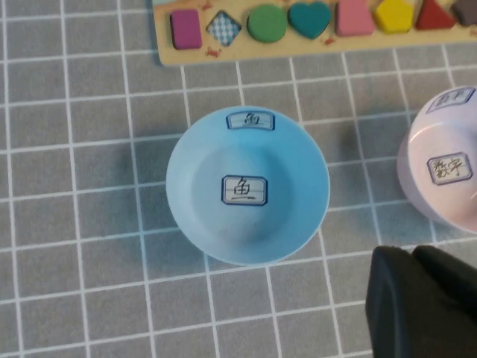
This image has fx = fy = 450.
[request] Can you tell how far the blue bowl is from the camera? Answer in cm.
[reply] Close to 39.9 cm.
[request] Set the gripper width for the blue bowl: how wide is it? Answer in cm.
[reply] 13.3 cm wide.
